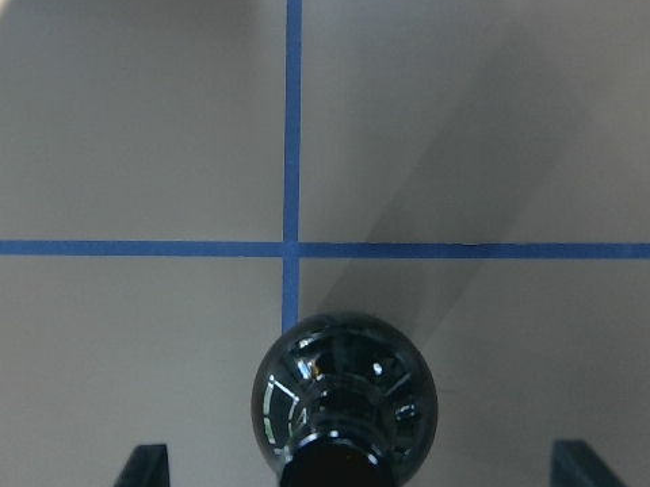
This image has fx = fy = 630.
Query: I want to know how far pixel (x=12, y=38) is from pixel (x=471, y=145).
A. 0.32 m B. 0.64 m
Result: A. 0.32 m
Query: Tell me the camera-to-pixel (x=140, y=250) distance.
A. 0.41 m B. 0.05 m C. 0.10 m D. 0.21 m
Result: A. 0.41 m
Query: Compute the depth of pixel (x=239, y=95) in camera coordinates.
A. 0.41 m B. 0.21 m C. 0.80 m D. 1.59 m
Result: A. 0.41 m
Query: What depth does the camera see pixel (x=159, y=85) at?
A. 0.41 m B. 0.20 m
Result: A. 0.41 m
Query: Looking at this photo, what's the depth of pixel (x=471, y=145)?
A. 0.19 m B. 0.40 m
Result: B. 0.40 m
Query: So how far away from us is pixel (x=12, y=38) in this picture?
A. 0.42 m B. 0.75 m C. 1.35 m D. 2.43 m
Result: A. 0.42 m
